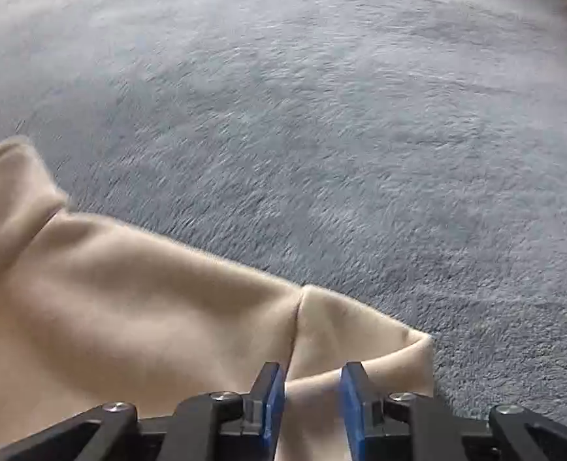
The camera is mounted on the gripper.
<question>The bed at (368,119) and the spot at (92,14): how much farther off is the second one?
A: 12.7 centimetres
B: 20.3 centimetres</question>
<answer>A: 12.7 centimetres</answer>
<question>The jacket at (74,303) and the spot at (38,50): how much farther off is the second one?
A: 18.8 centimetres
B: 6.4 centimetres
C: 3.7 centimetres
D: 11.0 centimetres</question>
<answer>A: 18.8 centimetres</answer>
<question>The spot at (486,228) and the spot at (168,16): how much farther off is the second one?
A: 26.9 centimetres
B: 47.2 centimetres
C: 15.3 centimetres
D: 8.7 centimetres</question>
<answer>C: 15.3 centimetres</answer>
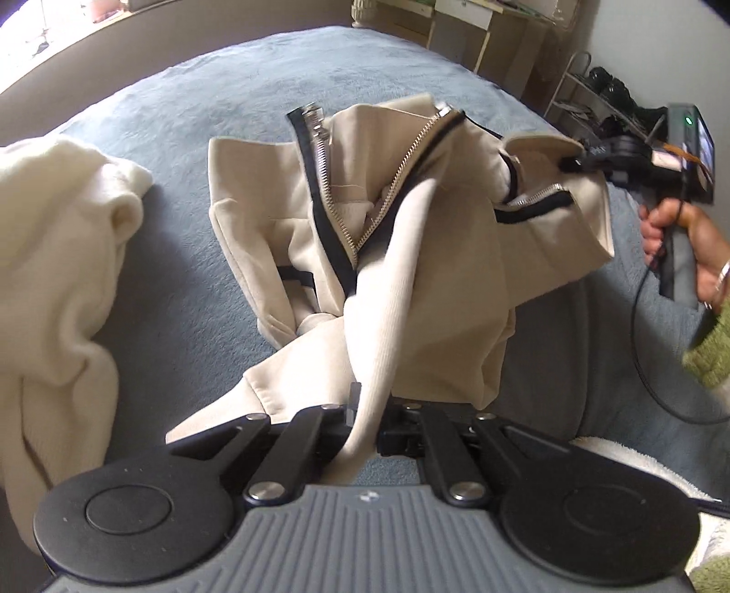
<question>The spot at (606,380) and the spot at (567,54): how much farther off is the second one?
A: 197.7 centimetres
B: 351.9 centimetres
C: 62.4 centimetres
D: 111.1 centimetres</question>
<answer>C: 62.4 centimetres</answer>
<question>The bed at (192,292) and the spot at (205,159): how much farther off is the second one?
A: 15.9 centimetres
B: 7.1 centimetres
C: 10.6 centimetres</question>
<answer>C: 10.6 centimetres</answer>
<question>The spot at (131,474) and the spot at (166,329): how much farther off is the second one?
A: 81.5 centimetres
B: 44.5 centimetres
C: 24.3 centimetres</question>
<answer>C: 24.3 centimetres</answer>
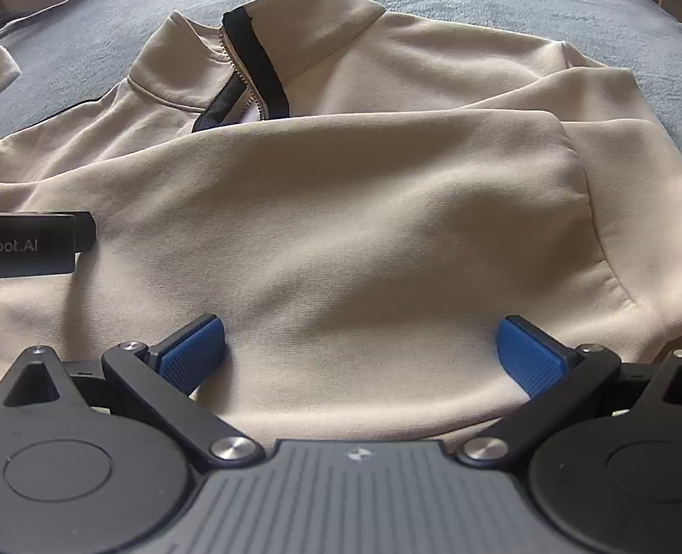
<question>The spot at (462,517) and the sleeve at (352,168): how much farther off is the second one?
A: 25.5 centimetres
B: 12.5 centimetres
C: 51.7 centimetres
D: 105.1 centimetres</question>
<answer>B: 12.5 centimetres</answer>
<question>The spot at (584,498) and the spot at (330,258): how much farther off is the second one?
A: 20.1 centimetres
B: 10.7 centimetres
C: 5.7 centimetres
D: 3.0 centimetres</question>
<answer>B: 10.7 centimetres</answer>
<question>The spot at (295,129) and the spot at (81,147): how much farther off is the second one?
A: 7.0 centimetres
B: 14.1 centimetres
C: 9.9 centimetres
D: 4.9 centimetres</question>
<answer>D: 4.9 centimetres</answer>
